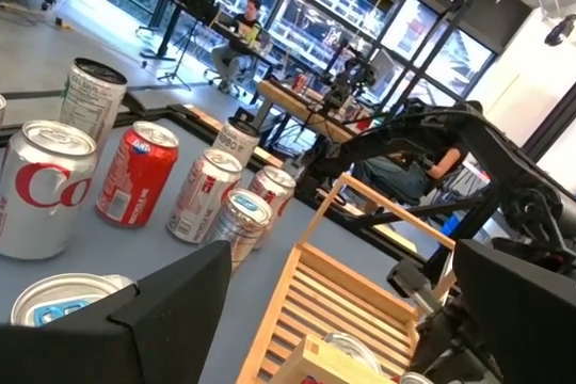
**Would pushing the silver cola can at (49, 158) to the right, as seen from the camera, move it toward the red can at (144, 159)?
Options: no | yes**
yes

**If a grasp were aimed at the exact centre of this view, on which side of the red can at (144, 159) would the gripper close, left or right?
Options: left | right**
right

